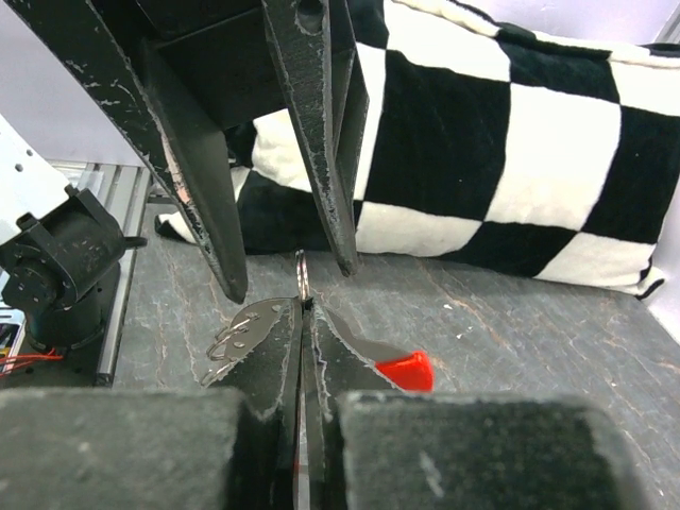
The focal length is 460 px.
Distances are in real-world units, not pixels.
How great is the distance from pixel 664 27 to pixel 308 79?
2.532 feet

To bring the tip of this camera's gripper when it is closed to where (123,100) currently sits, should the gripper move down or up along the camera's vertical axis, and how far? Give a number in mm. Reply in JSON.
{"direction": "up", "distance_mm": 63}

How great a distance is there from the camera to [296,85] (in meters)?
0.131

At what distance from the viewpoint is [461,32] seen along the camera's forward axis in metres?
0.511

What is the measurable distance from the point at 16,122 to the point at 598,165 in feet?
2.434

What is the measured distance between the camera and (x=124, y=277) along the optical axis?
49.8cm

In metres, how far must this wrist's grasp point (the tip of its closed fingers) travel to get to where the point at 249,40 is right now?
0.093

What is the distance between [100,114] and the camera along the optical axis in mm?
604

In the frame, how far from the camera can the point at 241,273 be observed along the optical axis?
0.162 m

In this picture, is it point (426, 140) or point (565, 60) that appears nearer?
point (426, 140)

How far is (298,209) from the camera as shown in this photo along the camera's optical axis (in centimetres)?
51.0

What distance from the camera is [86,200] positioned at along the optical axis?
0.357 metres

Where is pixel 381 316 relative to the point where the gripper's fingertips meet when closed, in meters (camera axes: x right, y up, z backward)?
(0.061, -0.055, -0.400)

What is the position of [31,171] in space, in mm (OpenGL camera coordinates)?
(-232, 63, -327)

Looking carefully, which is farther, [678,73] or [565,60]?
[678,73]

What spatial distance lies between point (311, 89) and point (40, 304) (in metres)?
0.316

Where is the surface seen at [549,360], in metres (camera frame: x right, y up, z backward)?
(0.247, -0.125, -0.558)

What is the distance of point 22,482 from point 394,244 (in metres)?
0.543

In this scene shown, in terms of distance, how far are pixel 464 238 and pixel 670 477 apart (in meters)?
0.311

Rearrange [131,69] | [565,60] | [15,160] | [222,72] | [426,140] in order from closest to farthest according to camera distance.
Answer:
[131,69] < [222,72] < [15,160] < [426,140] < [565,60]

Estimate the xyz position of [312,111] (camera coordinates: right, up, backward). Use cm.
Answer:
(-0.8, 4.2, -13.5)

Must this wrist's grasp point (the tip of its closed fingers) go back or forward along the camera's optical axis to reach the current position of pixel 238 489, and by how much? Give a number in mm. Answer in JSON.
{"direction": "back", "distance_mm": 112}

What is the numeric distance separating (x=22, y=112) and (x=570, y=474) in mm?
728

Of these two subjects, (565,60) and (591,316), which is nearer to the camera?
(565,60)

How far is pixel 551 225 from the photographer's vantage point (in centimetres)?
58.6

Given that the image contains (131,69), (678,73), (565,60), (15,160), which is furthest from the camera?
(678,73)

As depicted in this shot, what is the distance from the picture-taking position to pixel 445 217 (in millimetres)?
531
